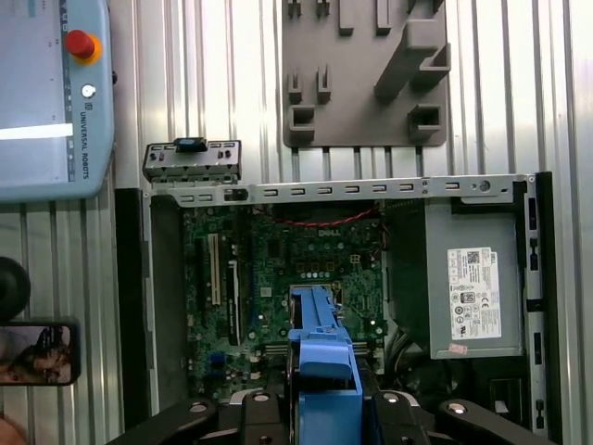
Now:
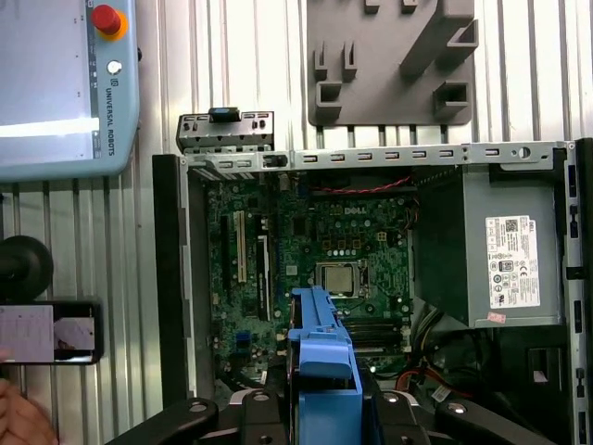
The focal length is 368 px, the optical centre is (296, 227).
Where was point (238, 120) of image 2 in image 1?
[204, 149]
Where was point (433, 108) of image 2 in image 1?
[407, 130]
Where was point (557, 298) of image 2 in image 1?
[518, 329]
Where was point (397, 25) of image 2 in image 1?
[373, 46]
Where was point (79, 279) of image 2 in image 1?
[56, 299]
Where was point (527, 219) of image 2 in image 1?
[489, 251]
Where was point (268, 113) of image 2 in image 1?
[234, 142]
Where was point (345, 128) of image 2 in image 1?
[320, 149]
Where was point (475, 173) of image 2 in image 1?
[437, 205]
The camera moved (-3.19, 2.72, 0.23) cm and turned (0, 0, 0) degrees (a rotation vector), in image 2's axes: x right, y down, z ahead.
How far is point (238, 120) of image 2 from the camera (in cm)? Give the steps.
Match in image 1: (204, 149)
Lens distortion: small
With the camera's turn undone = (204, 149) rotated by (0, 0, 0) degrees = (204, 149)
Disparity in x = 204 - 238 = -34 px
Pixels from centre = 204 - 296 = -92 px
Depth = (focal length * move right - pixels from centre * move ahead) / disparity = (368 * (-3.19) - (-92) * 0.23) / (-34) = (-1173.92 - (-21.16)) / (-34) = -1152.76 / (-34) = 33.9 cm
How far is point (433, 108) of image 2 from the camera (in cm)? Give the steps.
Match in image 1: (407, 130)
Lens distortion: small
With the camera's turn undone = (407, 130) rotated by (0, 0, 0) degrees = (407, 130)
Disparity in x = 407 - 433 = -26 px
Pixels from centre = 407 - 296 = 111 px
Depth = (focal length * move right - pixels from centre * move ahead) / disparity = (368 * (-3.19) - 111 * 0.23) / (-26) = (-1173.92 - 25.53) / (-26) = -1199.45 / (-26) = 46.1 cm
